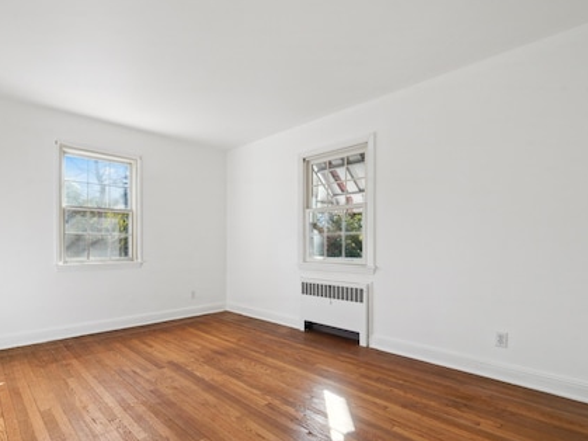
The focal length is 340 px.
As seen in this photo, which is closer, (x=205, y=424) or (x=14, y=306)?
(x=205, y=424)

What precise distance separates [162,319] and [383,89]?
12.6 ft

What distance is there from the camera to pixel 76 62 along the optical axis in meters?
2.57

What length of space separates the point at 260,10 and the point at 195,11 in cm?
42

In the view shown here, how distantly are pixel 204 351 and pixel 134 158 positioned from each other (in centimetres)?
264

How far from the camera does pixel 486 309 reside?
3.08 metres

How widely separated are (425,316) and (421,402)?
1020 millimetres

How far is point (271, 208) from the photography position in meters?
4.76

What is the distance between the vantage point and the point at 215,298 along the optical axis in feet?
16.8

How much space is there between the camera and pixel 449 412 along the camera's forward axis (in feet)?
7.78

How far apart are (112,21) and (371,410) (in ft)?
10.2

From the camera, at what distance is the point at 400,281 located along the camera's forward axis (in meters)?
3.56

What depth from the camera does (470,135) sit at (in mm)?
3242

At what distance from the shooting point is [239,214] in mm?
5196

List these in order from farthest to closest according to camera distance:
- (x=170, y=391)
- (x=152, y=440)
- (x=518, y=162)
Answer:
(x=518, y=162) → (x=170, y=391) → (x=152, y=440)

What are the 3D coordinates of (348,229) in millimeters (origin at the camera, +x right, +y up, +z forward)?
(578, -117, 4079)

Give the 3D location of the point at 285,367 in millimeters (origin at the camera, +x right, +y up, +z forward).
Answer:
(-101, -1307, 2978)

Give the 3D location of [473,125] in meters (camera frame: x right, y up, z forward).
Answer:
(1.46, 0.79, 3.23)

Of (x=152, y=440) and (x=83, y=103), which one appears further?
(x=83, y=103)

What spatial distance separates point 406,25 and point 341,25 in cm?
45

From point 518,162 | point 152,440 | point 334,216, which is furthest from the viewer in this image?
point 334,216

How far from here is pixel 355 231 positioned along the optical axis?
4018 mm

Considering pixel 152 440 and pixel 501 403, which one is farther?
pixel 501 403
